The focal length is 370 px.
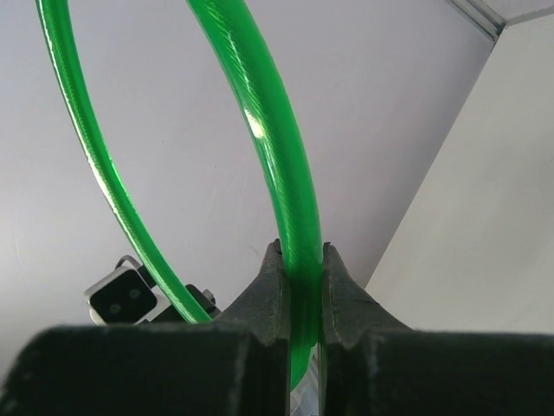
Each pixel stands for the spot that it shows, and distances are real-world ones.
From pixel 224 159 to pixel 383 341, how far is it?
2.168ft

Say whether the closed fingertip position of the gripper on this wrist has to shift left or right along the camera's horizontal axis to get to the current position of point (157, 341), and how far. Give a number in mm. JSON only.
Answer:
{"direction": "left", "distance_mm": 23}

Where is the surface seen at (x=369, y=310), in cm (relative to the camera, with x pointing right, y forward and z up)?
(2.1, 8.2, -2.3)

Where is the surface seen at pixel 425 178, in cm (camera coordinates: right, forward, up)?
(28.6, 69.5, 5.8)

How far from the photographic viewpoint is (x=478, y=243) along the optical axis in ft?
1.684

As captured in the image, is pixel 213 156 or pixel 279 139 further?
pixel 213 156

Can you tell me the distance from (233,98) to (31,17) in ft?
1.004

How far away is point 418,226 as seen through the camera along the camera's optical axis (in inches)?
25.62

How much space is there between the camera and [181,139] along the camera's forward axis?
0.656 m

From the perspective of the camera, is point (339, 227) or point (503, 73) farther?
point (339, 227)

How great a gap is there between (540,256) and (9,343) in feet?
2.750

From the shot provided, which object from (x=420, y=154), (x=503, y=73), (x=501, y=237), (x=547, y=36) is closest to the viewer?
(x=501, y=237)

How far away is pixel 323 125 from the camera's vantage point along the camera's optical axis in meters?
0.698

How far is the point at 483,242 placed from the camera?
0.506m

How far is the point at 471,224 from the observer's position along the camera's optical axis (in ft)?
1.771

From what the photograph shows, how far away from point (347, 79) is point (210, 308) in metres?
0.533

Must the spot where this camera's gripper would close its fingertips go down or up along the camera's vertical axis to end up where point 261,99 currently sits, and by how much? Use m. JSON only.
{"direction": "up", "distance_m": 0.044}

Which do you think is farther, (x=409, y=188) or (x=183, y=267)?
(x=409, y=188)

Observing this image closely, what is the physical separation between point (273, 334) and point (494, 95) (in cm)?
69.3

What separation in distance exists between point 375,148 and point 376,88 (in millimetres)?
114

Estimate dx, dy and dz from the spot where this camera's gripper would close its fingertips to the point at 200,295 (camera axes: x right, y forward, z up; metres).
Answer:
(-0.074, 0.159, -0.054)

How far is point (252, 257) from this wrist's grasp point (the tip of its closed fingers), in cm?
59.3

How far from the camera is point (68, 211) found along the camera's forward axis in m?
0.650

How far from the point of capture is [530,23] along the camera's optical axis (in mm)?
599

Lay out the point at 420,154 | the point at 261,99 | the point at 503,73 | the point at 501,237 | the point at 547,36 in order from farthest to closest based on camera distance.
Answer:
the point at 420,154 > the point at 503,73 > the point at 547,36 > the point at 501,237 > the point at 261,99

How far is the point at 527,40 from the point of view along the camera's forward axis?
23.22 inches

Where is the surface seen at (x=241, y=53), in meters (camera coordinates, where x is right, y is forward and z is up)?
(-0.008, 0.090, 0.037)
